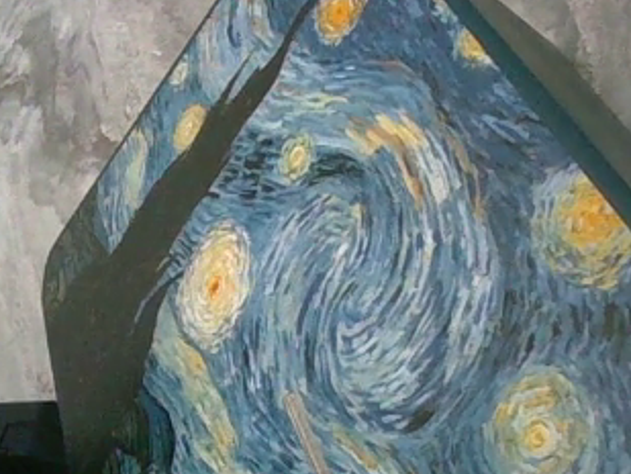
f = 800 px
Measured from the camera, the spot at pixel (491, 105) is 110 mm away.
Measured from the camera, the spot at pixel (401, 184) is 120 mm away.
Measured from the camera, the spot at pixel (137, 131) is 191 mm away.
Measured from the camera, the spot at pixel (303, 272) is 132 mm away.
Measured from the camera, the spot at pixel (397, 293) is 115 mm away.
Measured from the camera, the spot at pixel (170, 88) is 183 mm away.
